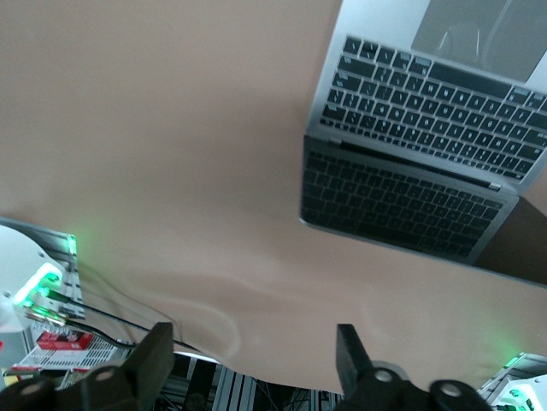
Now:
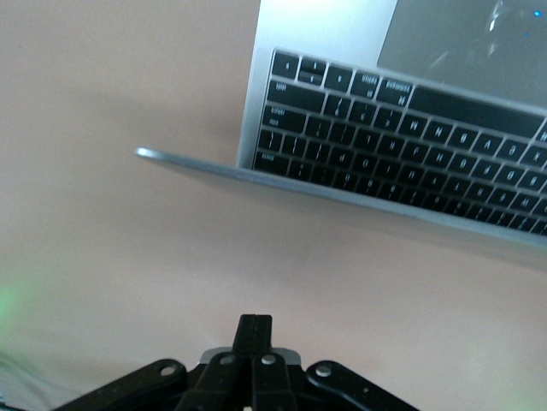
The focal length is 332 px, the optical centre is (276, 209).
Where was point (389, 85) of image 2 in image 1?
[417, 61]
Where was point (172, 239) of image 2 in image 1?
[252, 169]
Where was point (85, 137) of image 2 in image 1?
[203, 91]
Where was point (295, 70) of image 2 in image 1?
[358, 49]
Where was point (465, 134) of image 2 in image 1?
[462, 95]
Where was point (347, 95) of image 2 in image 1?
[390, 67]
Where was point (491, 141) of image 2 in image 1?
[479, 100]
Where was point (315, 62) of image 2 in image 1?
[371, 44]
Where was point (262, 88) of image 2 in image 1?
[335, 61]
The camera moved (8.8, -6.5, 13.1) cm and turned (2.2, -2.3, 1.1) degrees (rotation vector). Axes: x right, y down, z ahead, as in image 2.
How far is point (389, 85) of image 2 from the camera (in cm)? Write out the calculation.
Match in image 1: (417, 61)
Lens distortion: small
Without the rotation = (417, 61) rotated by (-2.2, 2.3, -1.1) degrees = (428, 71)
Disparity in x = 428 − 389 = 39 px
Pixels from centre = 428 − 276 = 152 px
Depth = (focal length × move right − pixels from centre × move ahead) ÷ disparity = (332 × 8.8 − 152 × 13.1) ÷ 39 = (2921.6 − 1991.2) ÷ 39 = 930.4 ÷ 39 = 23.9 cm
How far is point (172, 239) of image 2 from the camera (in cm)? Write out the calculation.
Match in image 1: (252, 169)
Lens distortion: small
Without the rotation = (252, 169) rotated by (-2.2, 2.3, -1.1) degrees = (265, 182)
Disparity in x = 265 − 172 = 93 px
Pixels from centre = 265 − 276 = -11 px
Depth = (focal length × move right − pixels from centre × move ahead) ÷ disparity = (332 × 8.8 − (-11) × 13.1) ÷ 93 = (2921.6 − (-144.1)) ÷ 93 = 3065.7 ÷ 93 = 33.0 cm
